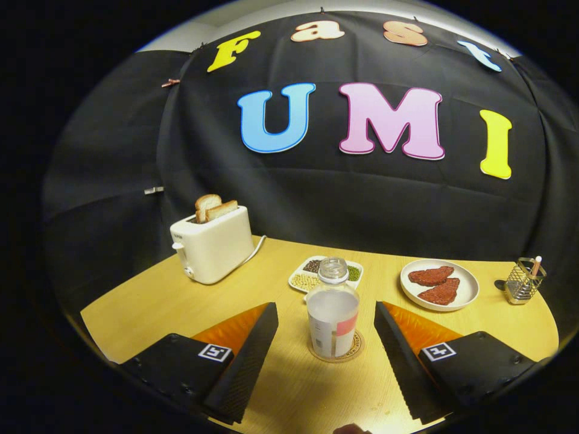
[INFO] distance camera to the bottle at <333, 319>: 16 centimetres.
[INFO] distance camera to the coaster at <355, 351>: 21 centimetres.
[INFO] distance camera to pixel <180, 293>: 41 centimetres.
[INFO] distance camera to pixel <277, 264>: 52 centimetres.
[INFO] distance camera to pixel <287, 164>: 67 centimetres.
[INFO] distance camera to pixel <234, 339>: 9 centimetres.
